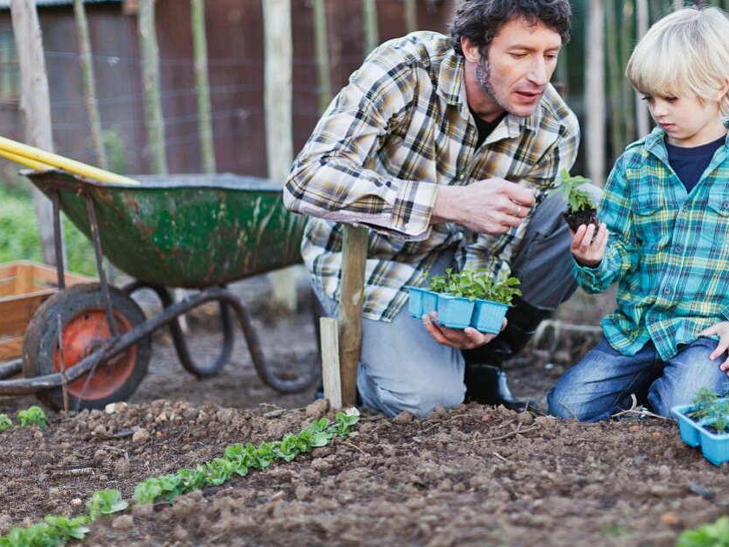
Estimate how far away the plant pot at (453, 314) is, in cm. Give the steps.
Opposite edges: (436, 311), (473, 311)
Physical size ≈ 10.5 cm
Apparent size = 473 − 436 = 37 px
Focal length ≈ 890 px
Distance = focal length × physical size / apparent size = 890 × 10.5 / 37 = 252.6 cm
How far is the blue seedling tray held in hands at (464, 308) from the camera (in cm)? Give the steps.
Opposite edges: (408, 303), (505, 321)
Physical size ≈ 28.1 cm
Apparent size = √((505 − 408)² + (321 − 303)²) = 99 px
Distance = focal length × physical size / apparent size = 890 × 28.1 / 99 = 252.6 cm
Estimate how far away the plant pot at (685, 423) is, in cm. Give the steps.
Opposite edges: (681, 406), (693, 447)
Physical size ≈ 10.7 cm
Apparent size = √((693 − 681)² + (447 − 406)²) = 43 px
Distance = focal length × physical size / apparent size = 890 × 10.7 / 43 = 221.5 cm
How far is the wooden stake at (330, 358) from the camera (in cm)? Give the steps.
Opposite edges: (329, 317), (333, 409)
Physical size ≈ 29.4 cm
Apparent size = √((333 − 329)² + (409 − 317)²) = 92 px
Distance = focal length × physical size / apparent size = 890 × 29.4 / 92 = 284.4 cm
